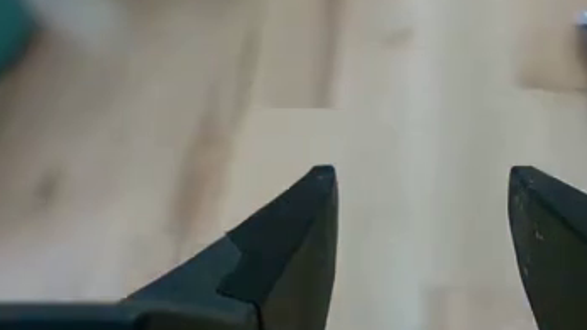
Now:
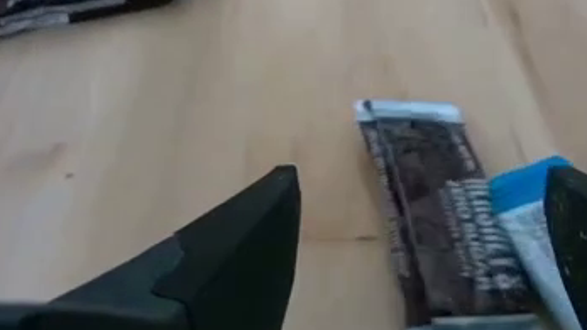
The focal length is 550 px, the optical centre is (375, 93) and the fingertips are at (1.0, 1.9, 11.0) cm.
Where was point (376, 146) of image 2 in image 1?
out of view
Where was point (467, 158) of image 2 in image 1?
out of view
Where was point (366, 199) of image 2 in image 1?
[580, 68]
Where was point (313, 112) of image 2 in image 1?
[548, 15]
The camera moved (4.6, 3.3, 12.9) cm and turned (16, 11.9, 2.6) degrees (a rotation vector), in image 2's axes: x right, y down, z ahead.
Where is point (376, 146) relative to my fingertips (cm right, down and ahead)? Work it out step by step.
In image 1: out of view, so can't triangulate
Estimated depth ≈ 14.6 cm
Right of the camera = (x - centre x) * depth / focal length = (376 - 375) * 14.6 / 550 = 0.0 cm
Down from the camera = (y - centre y) * depth / focal length = (146 - 93) * 14.6 / 550 = 1.4 cm
Offset = (right, down, depth) - fingertips = (0.0, 1.4, 14.6) - (1.0, 1.9, 11.0) = (-1.0, -0.5, 3.6) cm
If I closed now, would that point be between the fingertips? no
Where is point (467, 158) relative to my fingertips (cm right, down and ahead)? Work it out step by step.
In image 1: out of view, so can't triangulate
Estimated depth ≈ 14.5 cm
Right of the camera = (x - centre x) * depth / focal length = (467 - 375) * 14.5 / 550 = 2.4 cm
Down from the camera = (y - centre y) * depth / focal length = (158 - 93) * 14.5 / 550 = 1.7 cm
Offset = (right, down, depth) - fingertips = (2.4, 1.7, 14.5) - (1.0, 1.9, 11.0) = (1.4, -0.2, 3.5) cm
If I closed now, would that point be between the fingertips? no
